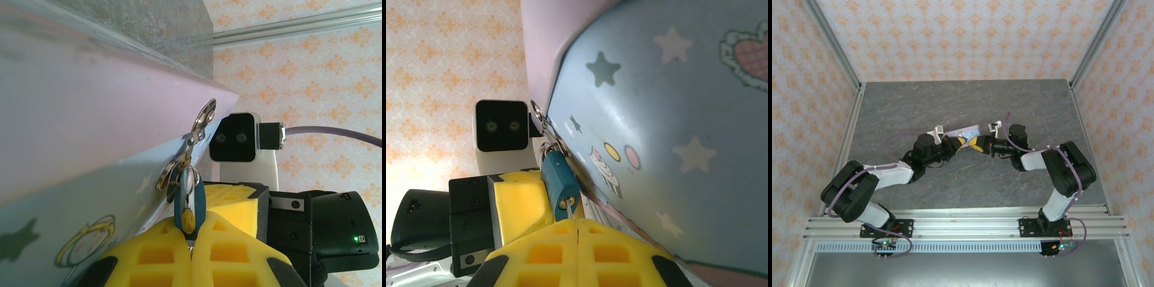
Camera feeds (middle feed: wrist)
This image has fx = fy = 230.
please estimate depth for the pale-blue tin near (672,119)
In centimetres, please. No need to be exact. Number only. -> 5
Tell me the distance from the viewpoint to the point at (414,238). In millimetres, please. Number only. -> 205
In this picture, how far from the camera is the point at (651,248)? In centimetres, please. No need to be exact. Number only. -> 7
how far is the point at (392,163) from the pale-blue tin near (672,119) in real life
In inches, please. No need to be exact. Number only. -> 33
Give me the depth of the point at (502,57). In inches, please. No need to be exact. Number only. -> 26
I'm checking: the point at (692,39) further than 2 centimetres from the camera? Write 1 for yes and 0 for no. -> 1
